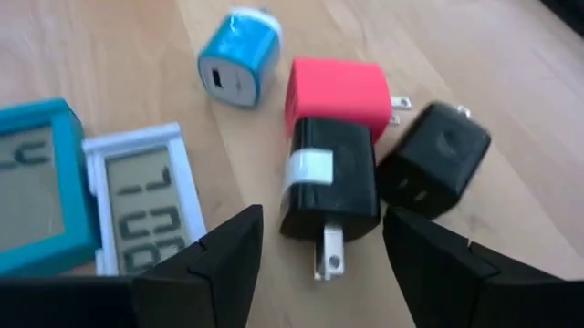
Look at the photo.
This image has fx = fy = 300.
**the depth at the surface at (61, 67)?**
138 mm.

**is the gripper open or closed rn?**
Open

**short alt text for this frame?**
Chargers and digital displays on wooden table

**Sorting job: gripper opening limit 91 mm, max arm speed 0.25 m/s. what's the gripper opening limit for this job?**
The gripper opening limit is 91 mm.

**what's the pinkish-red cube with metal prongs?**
A plug-in charger

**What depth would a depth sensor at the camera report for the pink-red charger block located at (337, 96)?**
116 mm.

